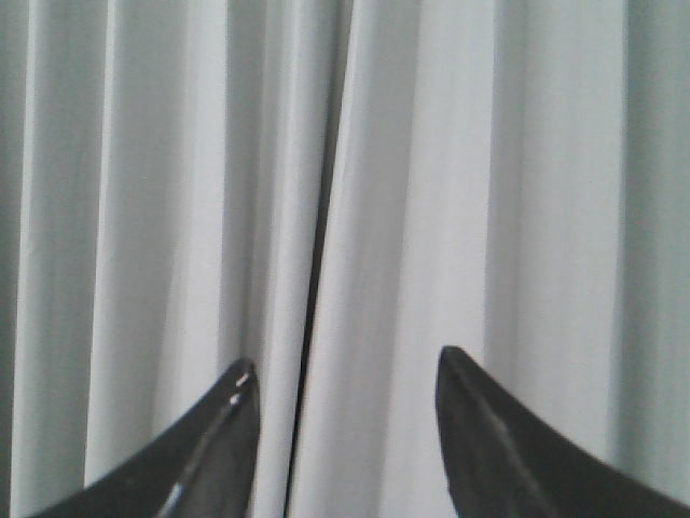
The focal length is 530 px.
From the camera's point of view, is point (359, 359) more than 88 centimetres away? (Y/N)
N
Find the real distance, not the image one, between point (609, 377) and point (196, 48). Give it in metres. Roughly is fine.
Roughly 0.64 metres in a straight line.
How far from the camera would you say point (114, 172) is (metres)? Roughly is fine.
Close to 0.64 metres.
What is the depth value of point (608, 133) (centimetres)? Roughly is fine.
Close to 65 centimetres.
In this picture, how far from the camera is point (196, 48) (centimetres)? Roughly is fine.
Maybe 64 centimetres.
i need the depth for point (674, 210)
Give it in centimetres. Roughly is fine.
Around 66 centimetres.
